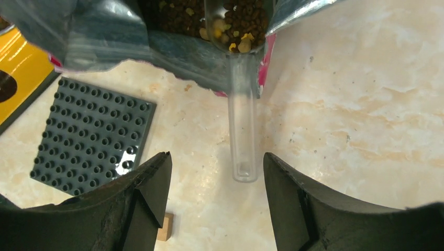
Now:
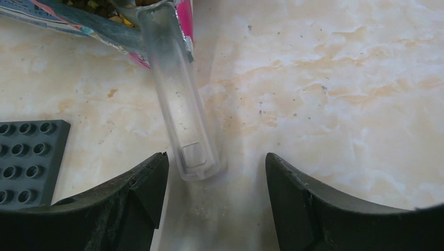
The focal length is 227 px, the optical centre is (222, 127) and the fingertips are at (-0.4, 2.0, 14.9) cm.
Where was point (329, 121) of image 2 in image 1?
[338, 165]
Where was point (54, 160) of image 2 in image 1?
[146, 130]
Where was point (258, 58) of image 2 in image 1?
[306, 92]
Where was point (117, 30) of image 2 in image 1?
[205, 55]
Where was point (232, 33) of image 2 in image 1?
[294, 61]
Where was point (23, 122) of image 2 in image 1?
[129, 97]
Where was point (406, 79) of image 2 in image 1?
[422, 153]
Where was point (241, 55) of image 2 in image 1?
[293, 85]
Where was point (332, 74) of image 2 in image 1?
[361, 127]
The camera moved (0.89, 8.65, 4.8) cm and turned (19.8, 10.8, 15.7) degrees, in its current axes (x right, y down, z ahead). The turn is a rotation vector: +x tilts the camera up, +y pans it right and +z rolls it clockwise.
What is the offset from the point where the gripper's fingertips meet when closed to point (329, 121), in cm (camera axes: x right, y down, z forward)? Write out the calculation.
Match in image 1: (338, 165)
Lens distortion: small
With the camera's turn undone = (338, 165) rotated by (-19.8, -10.8, -15.7) degrees = (313, 217)
Shift in y = 217 - 121 = 96 px
Pixels from centre = 217 - 127 = 90 px
Depth = (focal length * move down - pixels from centre * move ahead) / shift = (227 * 8.65 - 90 * 4.8) / 96 = (1963.55 - 432) / 96 = 1531.55 / 96 = 16.0 cm
Right of the camera = (x - centre x) * depth / focal length = (329 - 222) * 16.0 / 227 = 7.5 cm
Down from the camera = (y - centre y) * depth / focal length = (121 - 127) * 16.0 / 227 = -0.4 cm
From the fingertips = (right, down, depth) - fingertips = (7.5, -0.4, 16.0) - (-0.4, 2.0, 14.9) = (7.9, -2.4, 1.1) cm
Is that point where the fingertips would close? no
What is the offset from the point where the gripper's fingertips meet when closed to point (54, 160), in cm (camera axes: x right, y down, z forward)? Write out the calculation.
Match in image 1: (146, 130)
Lens distortion: small
With the camera's turn undone = (146, 130) rotated by (-19.8, -10.8, -15.7) degrees = (102, 247)
Shift in y = 247 - 160 = 87 px
Pixels from centre = 247 - 127 = 120 px
Depth = (focal length * move down - pixels from centre * move ahead) / shift = (227 * 8.65 - 120 * 4.8) / 87 = (1963.55 - 576) / 87 = 1387.55 / 87 = 15.9 cm
Right of the camera: about -11.9 cm
Down from the camera: about 2.4 cm
From the fingertips = (right, down, depth) - fingertips = (-11.9, 2.4, 15.9) - (-0.4, 2.0, 14.9) = (-11.5, 0.4, 1.0) cm
Is that point where the fingertips would close? no
